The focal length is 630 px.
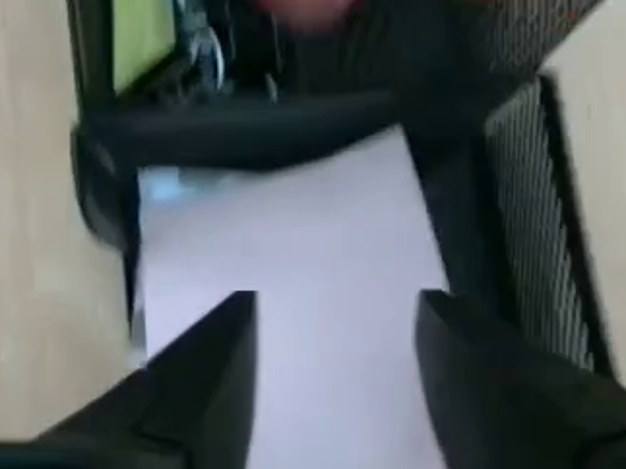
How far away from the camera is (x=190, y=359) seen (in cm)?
7.8

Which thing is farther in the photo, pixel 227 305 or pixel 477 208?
pixel 477 208

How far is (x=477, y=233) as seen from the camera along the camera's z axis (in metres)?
0.178

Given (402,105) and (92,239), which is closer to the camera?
(402,105)

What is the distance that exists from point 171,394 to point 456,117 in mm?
108

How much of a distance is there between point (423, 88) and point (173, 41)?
0.062 metres

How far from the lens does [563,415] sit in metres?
0.064

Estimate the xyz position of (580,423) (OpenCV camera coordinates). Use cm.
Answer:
(2.6, 1.8, 6.3)

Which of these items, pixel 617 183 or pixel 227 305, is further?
pixel 617 183

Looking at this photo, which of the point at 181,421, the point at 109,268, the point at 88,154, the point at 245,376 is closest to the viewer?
the point at 181,421

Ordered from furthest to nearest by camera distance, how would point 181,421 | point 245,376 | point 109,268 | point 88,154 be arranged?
point 109,268 > point 88,154 > point 245,376 > point 181,421

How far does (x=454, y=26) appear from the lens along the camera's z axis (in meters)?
0.121

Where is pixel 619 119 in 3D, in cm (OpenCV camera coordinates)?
(9.0, -3.4, 19.0)

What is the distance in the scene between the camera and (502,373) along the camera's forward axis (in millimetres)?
74

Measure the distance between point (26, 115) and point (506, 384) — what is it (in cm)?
15.6

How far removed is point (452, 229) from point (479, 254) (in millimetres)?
10

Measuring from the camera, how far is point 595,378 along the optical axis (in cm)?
7.3

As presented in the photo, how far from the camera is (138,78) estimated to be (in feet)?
0.493

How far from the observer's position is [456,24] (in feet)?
0.397

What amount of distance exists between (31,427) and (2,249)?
1.93 inches

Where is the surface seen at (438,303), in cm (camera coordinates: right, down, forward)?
(1.9, 1.1, 9.9)

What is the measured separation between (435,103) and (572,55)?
74mm

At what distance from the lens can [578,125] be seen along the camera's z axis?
0.618 ft
